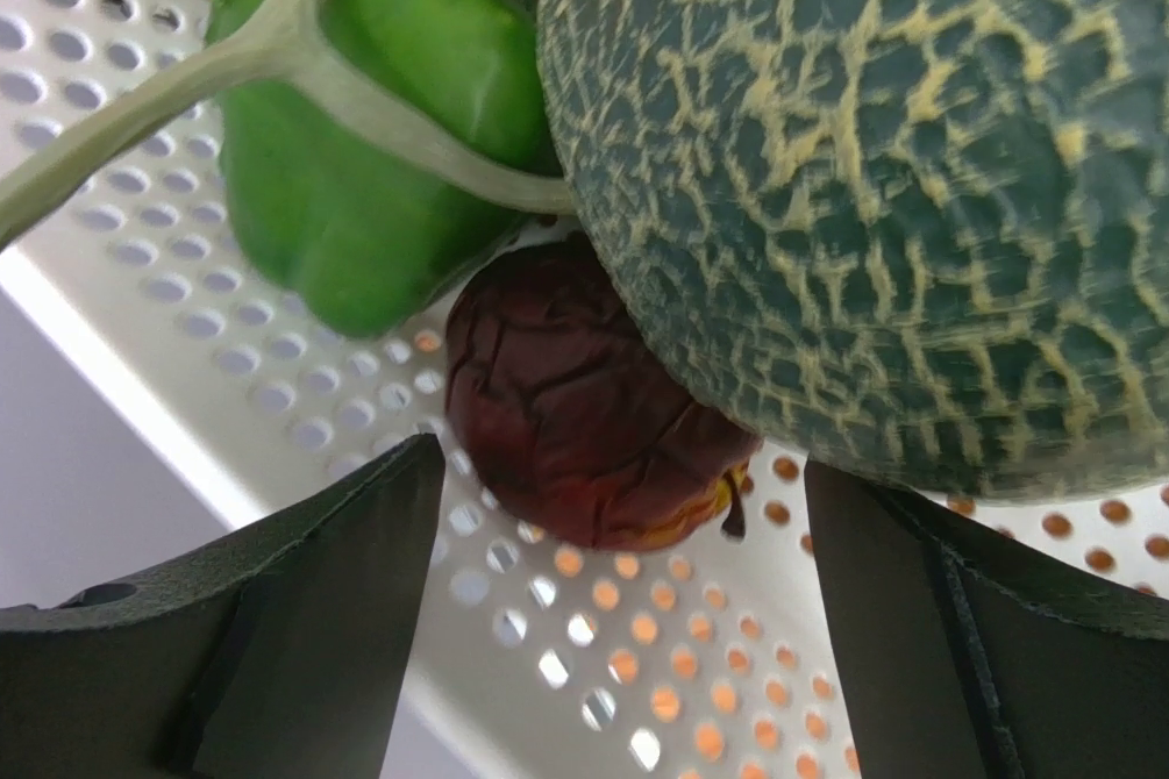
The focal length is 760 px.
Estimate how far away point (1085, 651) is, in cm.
6.0
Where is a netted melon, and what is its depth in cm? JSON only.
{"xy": [992, 204], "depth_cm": 6.8}
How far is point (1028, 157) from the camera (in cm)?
6.5
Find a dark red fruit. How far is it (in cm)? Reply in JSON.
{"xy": [582, 395], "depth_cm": 13.7}
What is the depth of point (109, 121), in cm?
11.3
